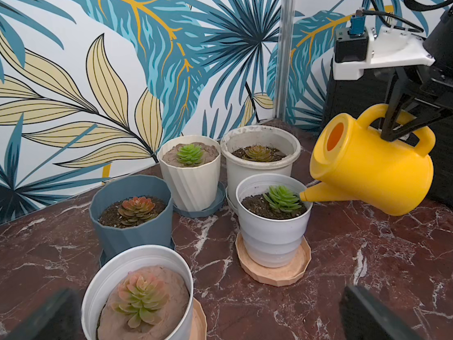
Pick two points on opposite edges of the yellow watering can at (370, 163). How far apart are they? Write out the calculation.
True size ≈ 12.1 cm
Edge pixels: (364, 202), (380, 103)
Size in pixels = √((380 − 364)² + (202 − 103)²) = 100 px
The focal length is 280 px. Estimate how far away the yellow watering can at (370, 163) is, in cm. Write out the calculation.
Depth = focal length × true size ÷ size in pixels = 280 × 12.1 ÷ 100 = 33.9 cm
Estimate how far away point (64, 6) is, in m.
0.571
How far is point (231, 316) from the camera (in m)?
0.424
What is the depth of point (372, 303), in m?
0.081
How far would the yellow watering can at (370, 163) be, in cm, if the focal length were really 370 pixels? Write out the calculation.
Depth = focal length × true size ÷ size in pixels = 370 × 12.1 ÷ 100 = 44.8 cm
